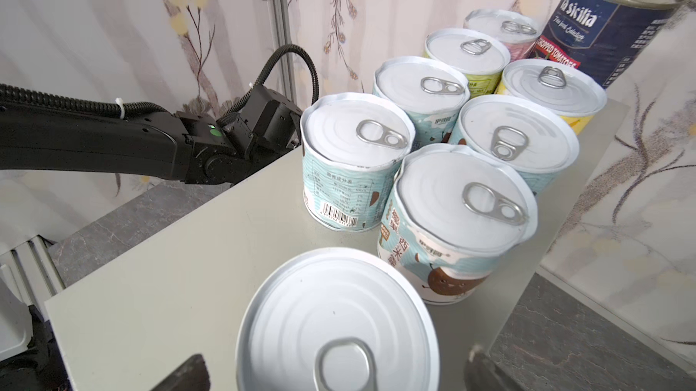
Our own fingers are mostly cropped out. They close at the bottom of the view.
Query: is it lined up with the pale-lidded can at (358, 132) within 3.9 centimeters or not
Result: no
Query: Tool tip moves 4.9 centimeters along its heading. Still short of the short can at (507, 127) afterwards?
Result: yes
Query: Still short of the pale-lidded can at (358, 132) after the jaws advance 20 centimeters straight ahead?
Result: no
Query: What's the left-right and up-down distance between where the gripper is pointing and the short can at (507, 127)?
Result: 11.7 centimeters to the right / 6.1 centimeters up
